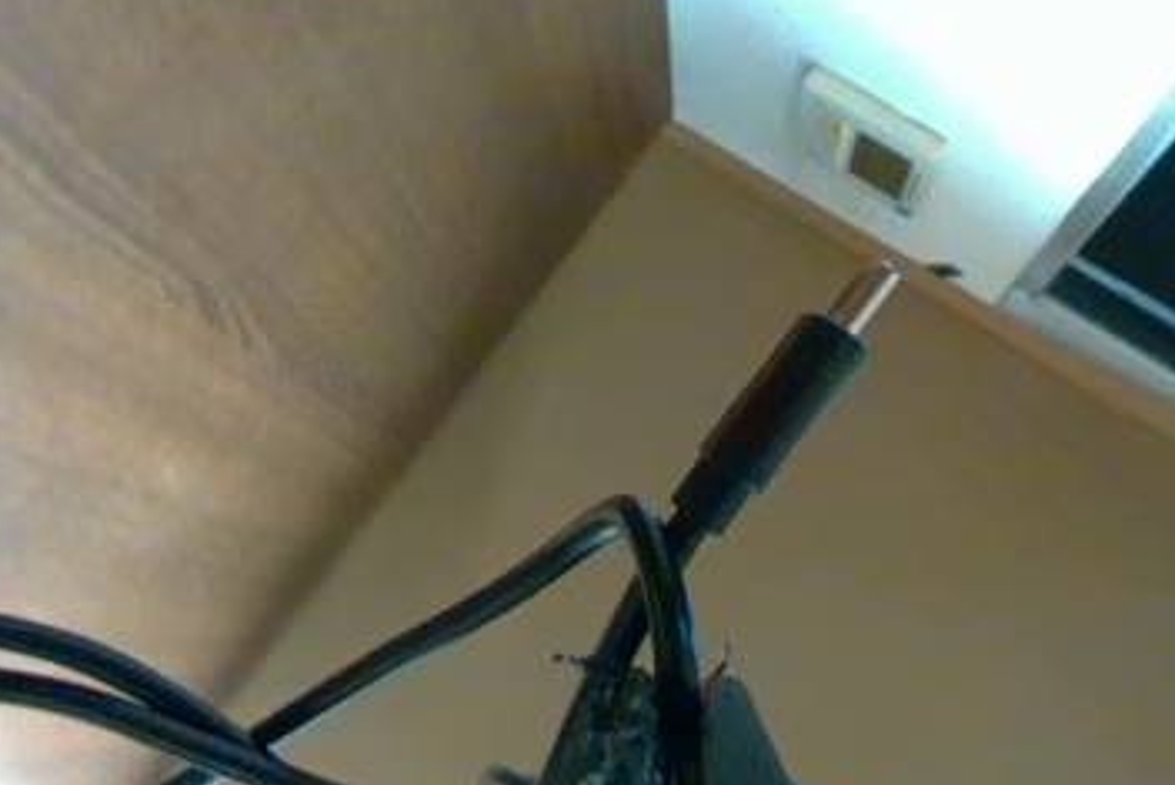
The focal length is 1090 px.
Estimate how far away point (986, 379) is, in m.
0.996
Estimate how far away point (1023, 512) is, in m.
0.955
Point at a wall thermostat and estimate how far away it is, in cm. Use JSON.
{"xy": [876, 145], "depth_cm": 87.1}
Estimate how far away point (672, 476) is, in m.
0.976
